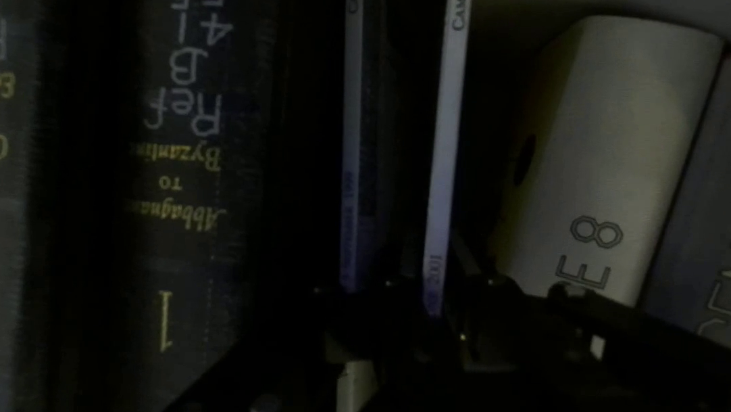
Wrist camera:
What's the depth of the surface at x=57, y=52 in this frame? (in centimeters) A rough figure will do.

I'd estimate 10cm.

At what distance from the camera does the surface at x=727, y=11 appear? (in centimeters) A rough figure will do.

That's 13cm.

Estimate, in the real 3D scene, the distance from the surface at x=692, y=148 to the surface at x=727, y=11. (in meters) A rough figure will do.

I'd say 0.04m.

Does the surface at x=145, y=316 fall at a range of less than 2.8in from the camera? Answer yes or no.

no

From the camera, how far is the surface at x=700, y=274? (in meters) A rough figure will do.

0.14m or so.

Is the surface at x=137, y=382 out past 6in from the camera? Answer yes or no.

no

